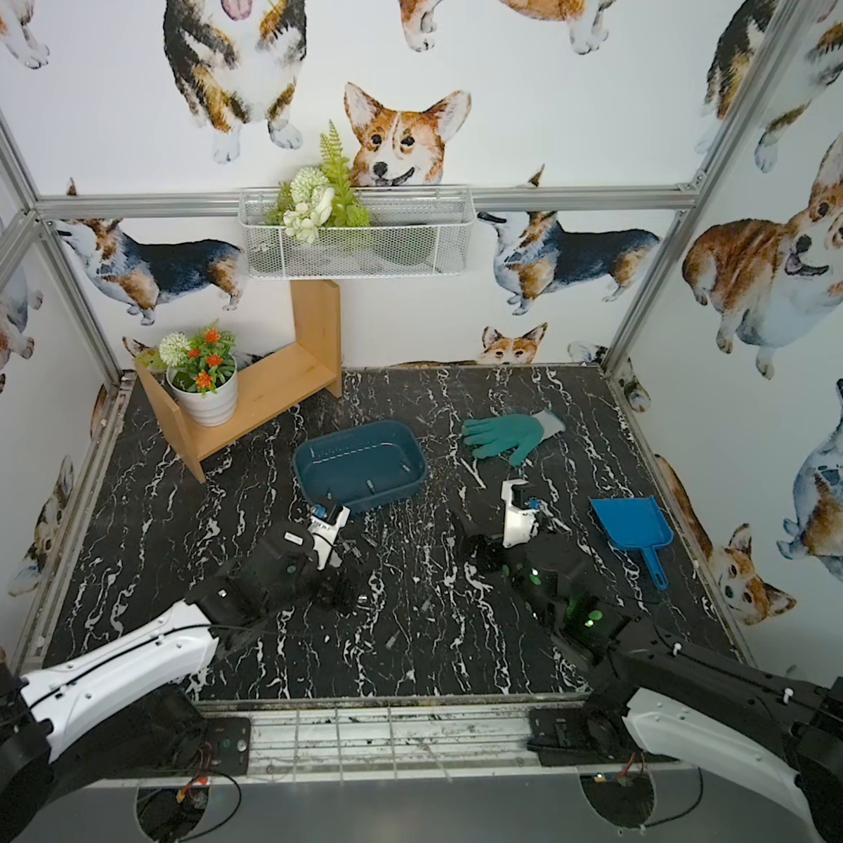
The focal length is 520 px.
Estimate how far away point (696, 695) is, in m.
0.53
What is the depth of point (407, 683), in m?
0.81
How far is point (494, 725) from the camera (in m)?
0.78
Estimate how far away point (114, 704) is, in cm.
48.3
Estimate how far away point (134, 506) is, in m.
1.02
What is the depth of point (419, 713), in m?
0.79
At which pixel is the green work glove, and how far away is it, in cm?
(522, 434), 110.4 cm
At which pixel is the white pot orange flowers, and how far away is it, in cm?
(201, 375), 94.5 cm
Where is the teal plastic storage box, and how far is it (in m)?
(339, 471), 1.076 m
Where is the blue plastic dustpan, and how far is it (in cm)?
(638, 522), 97.4 cm
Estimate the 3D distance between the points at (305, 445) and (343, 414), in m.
0.17
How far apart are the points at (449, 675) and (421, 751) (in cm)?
11.3
